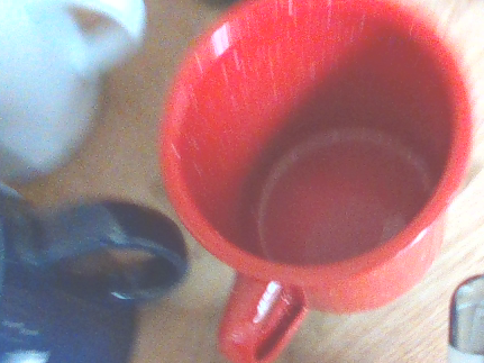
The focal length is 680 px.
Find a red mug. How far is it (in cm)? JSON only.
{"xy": [316, 135], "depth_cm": 27.1}
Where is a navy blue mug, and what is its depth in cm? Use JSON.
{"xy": [56, 281], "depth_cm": 21.1}
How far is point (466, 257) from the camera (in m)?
0.26
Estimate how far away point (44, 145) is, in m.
0.28
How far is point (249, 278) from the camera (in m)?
0.20
